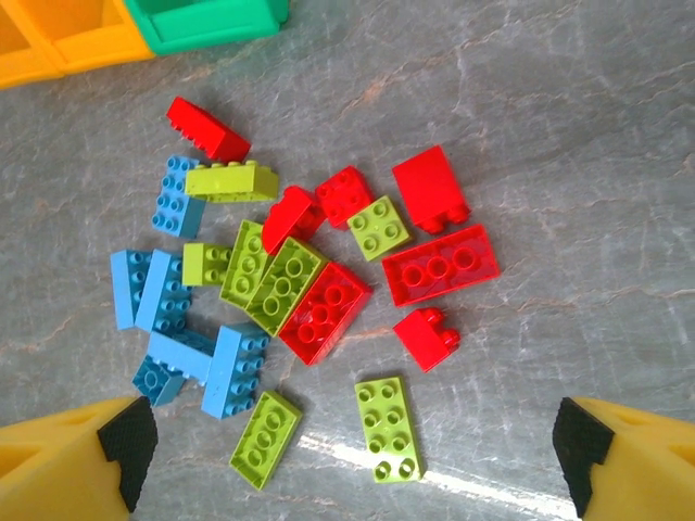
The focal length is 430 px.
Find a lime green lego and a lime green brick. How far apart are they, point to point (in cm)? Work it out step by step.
Lime green lego: pixel (389, 433), depth: about 26.9 cm
Lime green brick: pixel (377, 227), depth: about 27.1 cm
Gap in the image plane: about 13.1 cm
Depth gap = 27.1 - 26.9 = 0.2 cm
Distance = sqrt(gap in the image plane^2 + depth gap^2) = sqrt(13.1^2 + 0.2^2) = 13.1 cm
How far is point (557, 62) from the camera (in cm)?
25.3
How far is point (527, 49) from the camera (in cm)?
26.1
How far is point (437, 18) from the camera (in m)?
0.286
